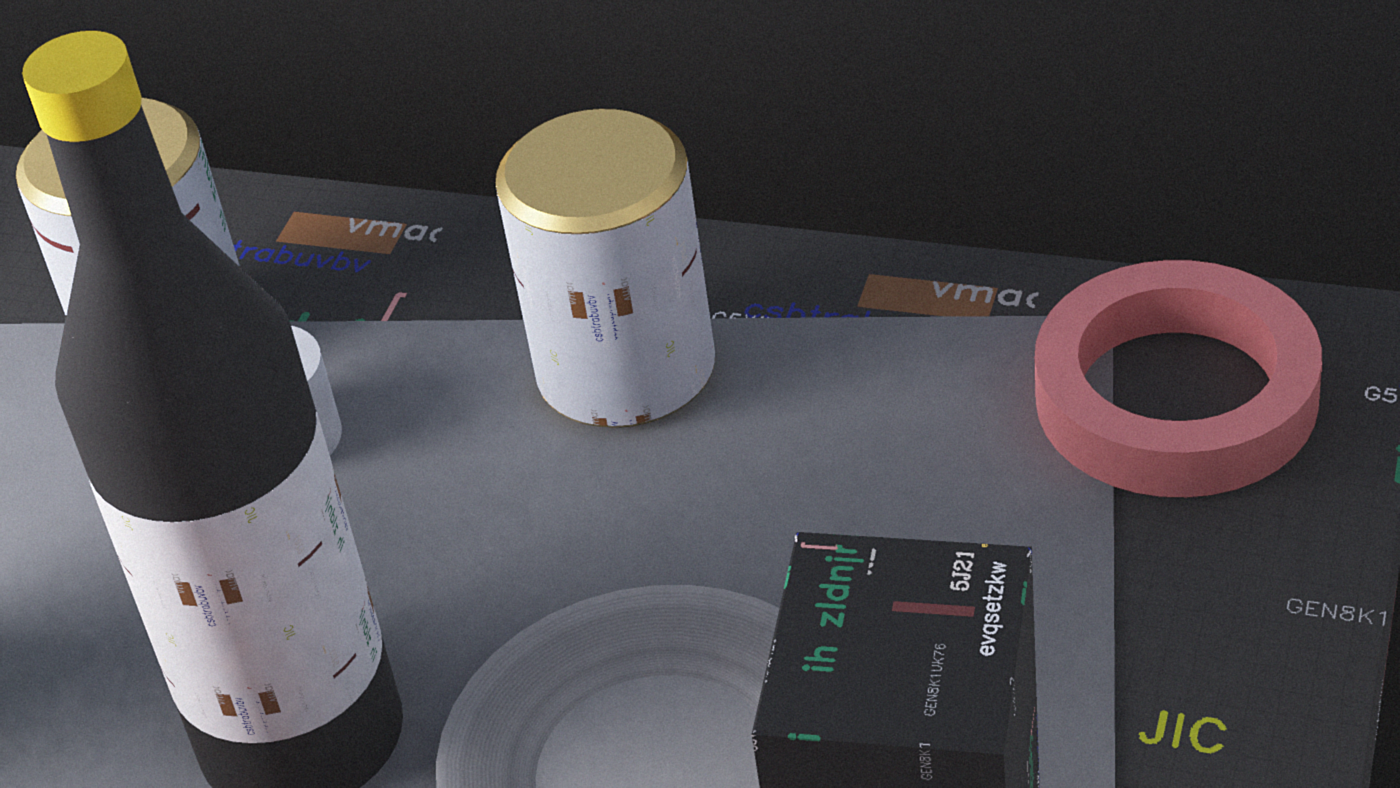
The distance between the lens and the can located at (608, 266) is 98cm.
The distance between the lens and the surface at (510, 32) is 145cm.
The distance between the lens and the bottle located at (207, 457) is 80cm.
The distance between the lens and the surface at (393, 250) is 115cm.
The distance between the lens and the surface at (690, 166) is 148cm.
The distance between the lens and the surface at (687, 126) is 146cm.
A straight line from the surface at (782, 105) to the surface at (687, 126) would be 6cm long.
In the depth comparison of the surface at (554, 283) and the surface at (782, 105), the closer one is the surface at (554, 283).
